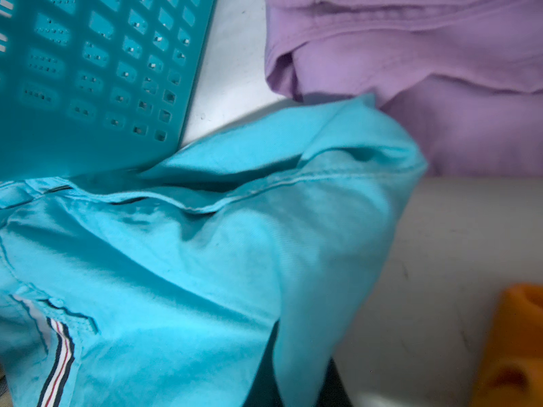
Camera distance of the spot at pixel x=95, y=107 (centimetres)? About 11.5 centimetres.
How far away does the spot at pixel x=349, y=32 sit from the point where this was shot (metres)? Depth: 0.083 metres.
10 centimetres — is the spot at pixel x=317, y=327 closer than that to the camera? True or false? True.
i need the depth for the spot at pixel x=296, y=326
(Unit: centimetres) I'd estimate 7.5 centimetres.
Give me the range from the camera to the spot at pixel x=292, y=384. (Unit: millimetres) That's 65 millimetres.
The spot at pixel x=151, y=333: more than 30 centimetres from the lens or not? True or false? False.
